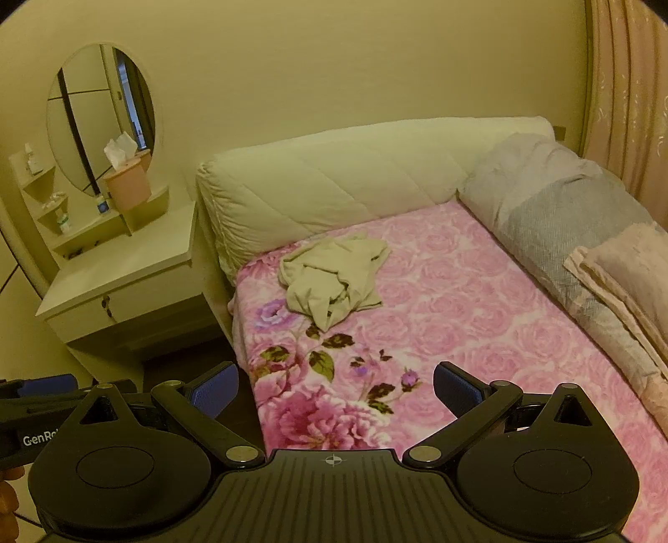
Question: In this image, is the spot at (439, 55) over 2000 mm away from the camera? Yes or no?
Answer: No

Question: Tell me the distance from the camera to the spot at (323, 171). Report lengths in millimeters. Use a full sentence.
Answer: The range from the camera to the spot at (323, 171) is 869 mm.

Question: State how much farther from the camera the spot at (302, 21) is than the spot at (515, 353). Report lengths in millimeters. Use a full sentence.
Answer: The range offset of the spot at (302, 21) beyond the spot at (515, 353) is 126 mm.

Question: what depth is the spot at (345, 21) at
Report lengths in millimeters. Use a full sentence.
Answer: The spot at (345, 21) appears at a camera distance of 723 mm.

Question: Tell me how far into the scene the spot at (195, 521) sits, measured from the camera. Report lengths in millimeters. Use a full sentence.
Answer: The distance from the camera to the spot at (195, 521) is 37 mm.

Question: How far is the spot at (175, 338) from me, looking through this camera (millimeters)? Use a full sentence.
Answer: The camera's distance to the spot at (175, 338) comes out to 1276 mm.

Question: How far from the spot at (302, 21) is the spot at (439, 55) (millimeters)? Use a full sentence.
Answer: Between the spot at (439, 55) and the spot at (302, 21), the distance is 511 mm.

